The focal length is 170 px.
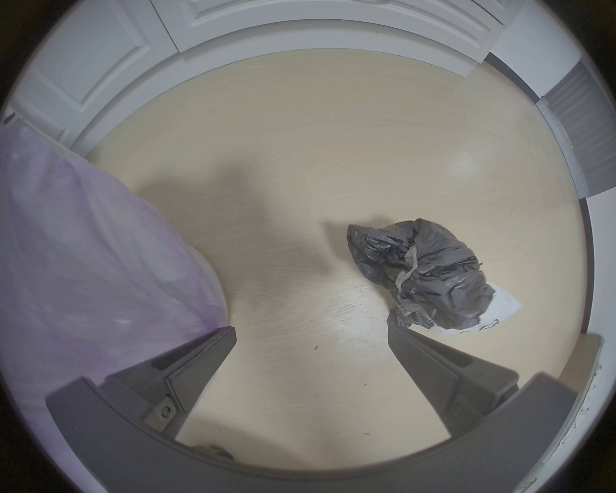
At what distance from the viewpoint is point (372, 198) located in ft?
0.631

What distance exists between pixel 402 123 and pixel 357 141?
0.097 metres

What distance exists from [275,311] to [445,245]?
6.85 inches

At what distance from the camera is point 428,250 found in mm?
96

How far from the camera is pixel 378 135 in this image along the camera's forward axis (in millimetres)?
202

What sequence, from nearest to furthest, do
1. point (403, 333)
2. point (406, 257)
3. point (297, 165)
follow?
point (403, 333) → point (406, 257) → point (297, 165)

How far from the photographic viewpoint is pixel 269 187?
196 mm

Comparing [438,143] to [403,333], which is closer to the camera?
[403,333]

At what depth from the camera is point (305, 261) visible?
0.186 m

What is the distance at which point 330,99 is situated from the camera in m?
0.212

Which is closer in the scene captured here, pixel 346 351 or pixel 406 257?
pixel 406 257

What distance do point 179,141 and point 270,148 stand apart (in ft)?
0.587

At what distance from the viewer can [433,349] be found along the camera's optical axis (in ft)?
0.173

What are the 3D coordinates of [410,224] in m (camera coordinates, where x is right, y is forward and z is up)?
(0.088, 0.128, 0.019)

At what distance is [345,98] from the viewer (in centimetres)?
21.2

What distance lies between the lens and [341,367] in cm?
17.1

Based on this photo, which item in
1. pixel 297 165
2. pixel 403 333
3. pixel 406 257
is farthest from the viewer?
pixel 297 165

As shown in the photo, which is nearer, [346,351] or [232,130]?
[346,351]

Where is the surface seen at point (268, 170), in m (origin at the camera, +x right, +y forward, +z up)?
(-0.050, 0.199, 0.098)

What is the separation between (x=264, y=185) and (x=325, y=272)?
0.422 ft

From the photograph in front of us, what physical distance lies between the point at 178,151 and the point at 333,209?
10.71 inches

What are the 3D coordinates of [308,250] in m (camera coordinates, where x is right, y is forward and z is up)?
(0.001, 0.187, -0.004)

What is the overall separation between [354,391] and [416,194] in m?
0.269
